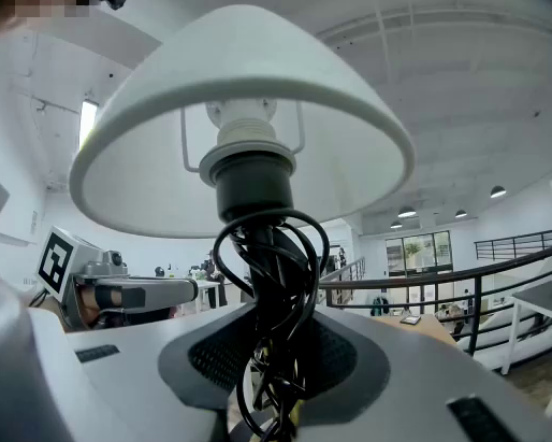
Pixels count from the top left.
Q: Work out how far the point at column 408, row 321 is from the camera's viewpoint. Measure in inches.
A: Somewhere near 34.2 inches.
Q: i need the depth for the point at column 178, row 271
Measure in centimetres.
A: The depth is 562.6 centimetres.
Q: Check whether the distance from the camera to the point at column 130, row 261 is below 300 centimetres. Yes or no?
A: no
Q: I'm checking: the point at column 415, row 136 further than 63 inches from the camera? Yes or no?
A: yes
